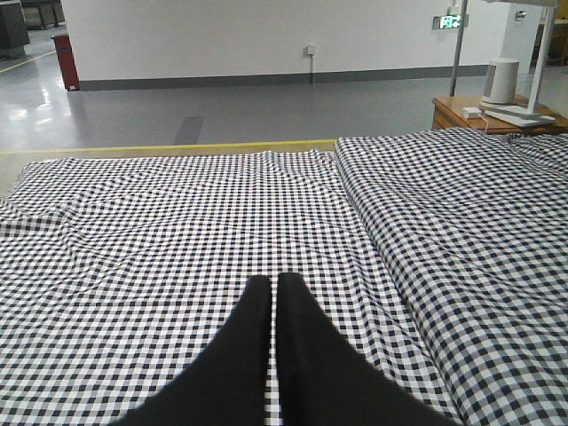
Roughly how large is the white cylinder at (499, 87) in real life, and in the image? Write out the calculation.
Physical size ≈ 18.4 cm
Endpoints: (497, 104), (503, 58)
Size in pixels = √((503 − 497)² + (104 − 58)²) = 46 px
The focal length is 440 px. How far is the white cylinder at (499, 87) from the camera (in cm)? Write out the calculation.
Distance from the camera = focal length × physical size / size in pixels = 440 × 18.4 / 46 = 176.0 cm
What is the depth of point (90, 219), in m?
1.11
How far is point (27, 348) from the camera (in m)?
0.72
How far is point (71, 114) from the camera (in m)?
3.91
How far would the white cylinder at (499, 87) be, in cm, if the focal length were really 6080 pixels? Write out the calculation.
Distance from the camera = focal length × physical size / size in pixels = 6080 × 18.4 / 46 = 2432.0 cm
